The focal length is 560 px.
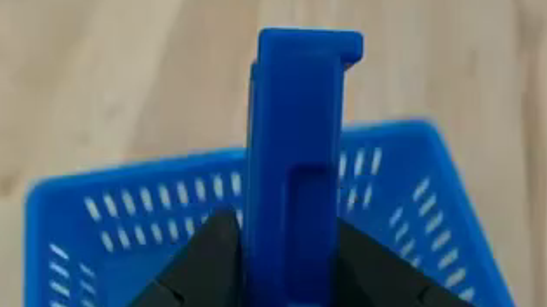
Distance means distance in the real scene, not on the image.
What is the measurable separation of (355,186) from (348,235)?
5.35 inches

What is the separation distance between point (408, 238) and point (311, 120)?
0.502ft

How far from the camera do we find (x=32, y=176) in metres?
0.263

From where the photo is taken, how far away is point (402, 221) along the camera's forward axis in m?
0.227

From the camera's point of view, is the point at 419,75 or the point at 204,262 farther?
the point at 419,75

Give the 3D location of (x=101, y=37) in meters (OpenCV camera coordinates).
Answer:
(-0.098, -0.066, 0.310)

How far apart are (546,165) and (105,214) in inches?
8.07

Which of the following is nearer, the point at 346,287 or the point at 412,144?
the point at 346,287

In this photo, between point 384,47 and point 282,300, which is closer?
point 282,300

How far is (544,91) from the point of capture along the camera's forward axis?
0.303 metres

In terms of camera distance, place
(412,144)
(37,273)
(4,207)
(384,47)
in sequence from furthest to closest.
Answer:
1. (384,47)
2. (4,207)
3. (412,144)
4. (37,273)

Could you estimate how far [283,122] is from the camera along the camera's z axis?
0.083m

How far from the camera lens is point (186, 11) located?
12.70 inches

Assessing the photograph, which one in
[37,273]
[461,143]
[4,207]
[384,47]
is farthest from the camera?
[384,47]

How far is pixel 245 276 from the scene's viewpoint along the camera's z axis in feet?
0.268

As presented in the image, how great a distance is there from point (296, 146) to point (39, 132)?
0.751ft

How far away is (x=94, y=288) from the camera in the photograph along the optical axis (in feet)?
0.747

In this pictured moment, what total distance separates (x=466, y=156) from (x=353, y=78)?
6.8 cm

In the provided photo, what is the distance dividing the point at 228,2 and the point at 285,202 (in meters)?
0.265

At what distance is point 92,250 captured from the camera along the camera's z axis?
0.747 ft

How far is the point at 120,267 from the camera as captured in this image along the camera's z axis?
0.239 metres

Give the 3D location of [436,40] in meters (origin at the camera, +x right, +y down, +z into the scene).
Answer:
(0.089, -0.063, 0.318)

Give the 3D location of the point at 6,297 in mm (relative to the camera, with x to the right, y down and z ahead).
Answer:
(-115, 62, 233)
